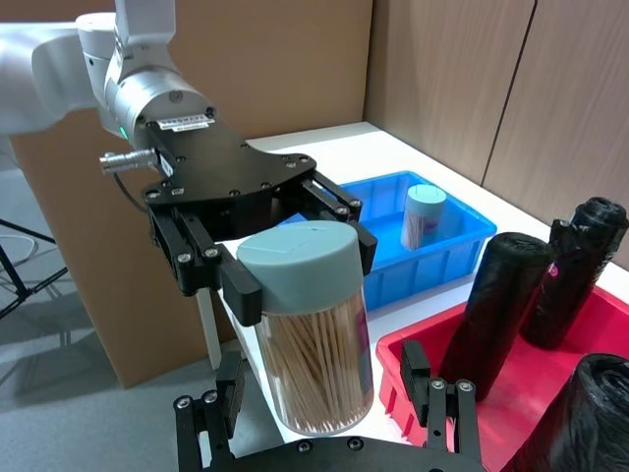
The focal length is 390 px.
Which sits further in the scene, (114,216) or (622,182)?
(114,216)

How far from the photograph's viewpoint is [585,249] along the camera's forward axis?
0.33 m

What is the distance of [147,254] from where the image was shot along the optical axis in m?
0.84

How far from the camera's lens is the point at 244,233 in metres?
0.19

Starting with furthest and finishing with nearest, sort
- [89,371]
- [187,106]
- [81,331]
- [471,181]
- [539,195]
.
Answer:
[81,331], [89,371], [471,181], [539,195], [187,106]

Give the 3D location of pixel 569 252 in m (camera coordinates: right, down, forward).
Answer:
(0.227, 0.014, 0.339)

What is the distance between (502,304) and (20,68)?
0.40m

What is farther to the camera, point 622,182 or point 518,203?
point 518,203

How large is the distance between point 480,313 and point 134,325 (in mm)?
870

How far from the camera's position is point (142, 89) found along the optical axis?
0.23 meters

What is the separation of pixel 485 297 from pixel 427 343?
0.248 ft

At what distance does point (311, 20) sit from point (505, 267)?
2.237 feet

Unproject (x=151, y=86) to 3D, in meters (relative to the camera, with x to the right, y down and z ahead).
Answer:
(-0.098, -0.092, 0.234)

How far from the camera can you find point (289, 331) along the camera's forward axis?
0.469 feet

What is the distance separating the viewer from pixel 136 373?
1.04 metres

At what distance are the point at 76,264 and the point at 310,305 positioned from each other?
80.2cm

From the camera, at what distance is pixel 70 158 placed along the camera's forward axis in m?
0.67

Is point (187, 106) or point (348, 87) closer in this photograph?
point (187, 106)

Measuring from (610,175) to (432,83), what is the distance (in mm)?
354

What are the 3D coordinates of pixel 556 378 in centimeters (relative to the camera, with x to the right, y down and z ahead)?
(23.7, 13.7, 37.2)

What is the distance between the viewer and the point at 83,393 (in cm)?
105.7

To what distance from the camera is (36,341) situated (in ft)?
3.92

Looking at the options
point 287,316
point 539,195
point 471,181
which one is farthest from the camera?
point 471,181
